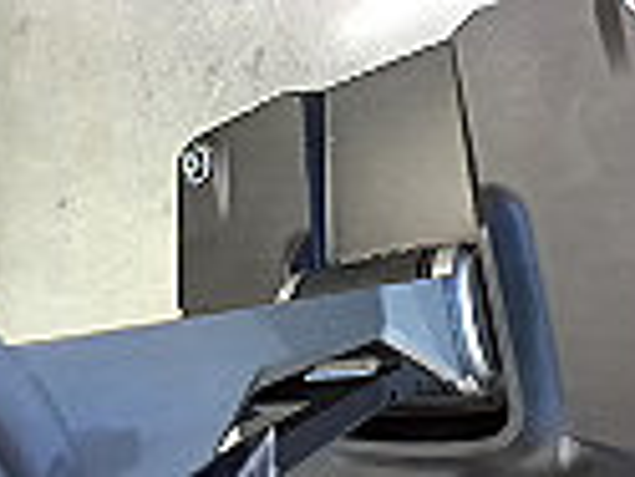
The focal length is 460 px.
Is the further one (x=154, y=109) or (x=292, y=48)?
(x=154, y=109)

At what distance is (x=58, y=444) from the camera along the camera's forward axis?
12.8 cm

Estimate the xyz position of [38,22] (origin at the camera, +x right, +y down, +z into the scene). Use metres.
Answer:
(-0.789, -0.615, 1.368)

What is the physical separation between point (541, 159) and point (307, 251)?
26.4cm

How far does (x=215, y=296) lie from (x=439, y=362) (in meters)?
0.363

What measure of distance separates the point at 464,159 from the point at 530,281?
152 millimetres

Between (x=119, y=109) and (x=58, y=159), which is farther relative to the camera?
(x=58, y=159)

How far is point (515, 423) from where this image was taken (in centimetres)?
33.6

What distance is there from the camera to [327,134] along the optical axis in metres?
0.579

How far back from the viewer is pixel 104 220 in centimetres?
119.0

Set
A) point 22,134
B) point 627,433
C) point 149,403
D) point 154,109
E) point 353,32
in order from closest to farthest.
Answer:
1. point 149,403
2. point 627,433
3. point 353,32
4. point 154,109
5. point 22,134

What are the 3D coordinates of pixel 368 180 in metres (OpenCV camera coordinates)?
(0.060, -0.068, 0.534)

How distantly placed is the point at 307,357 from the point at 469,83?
335mm

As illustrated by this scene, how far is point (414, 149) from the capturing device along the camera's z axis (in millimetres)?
504

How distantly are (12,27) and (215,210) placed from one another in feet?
4.213

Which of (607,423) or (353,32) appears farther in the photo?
(353,32)

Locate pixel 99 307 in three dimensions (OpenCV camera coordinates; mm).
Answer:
(-541, 171, 1191)

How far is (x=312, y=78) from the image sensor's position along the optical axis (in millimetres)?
863

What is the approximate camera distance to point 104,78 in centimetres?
120.4

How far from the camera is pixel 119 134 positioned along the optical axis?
116.7 cm

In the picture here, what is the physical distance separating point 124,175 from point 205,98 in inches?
12.03

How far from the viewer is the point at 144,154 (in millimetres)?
1114

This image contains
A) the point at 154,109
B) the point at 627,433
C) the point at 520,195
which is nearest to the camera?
the point at 627,433
